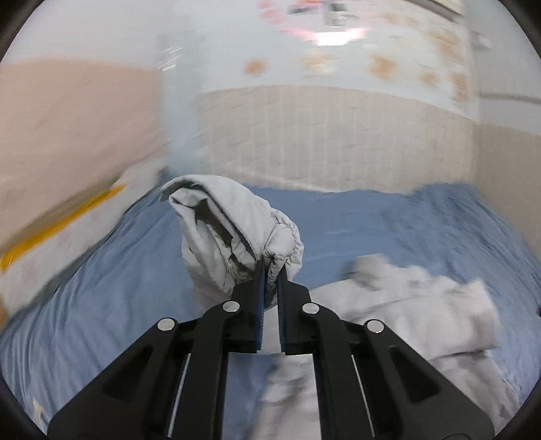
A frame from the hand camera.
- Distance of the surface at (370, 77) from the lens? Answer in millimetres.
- ~893 millimetres
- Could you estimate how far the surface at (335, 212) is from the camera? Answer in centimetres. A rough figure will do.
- ~87 centimetres
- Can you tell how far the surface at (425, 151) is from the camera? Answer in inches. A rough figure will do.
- ~40 inches
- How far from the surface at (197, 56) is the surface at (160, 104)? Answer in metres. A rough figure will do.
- ~0.39 metres
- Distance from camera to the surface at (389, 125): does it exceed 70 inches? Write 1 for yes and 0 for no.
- 0
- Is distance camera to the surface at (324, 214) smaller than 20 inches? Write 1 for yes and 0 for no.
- 0
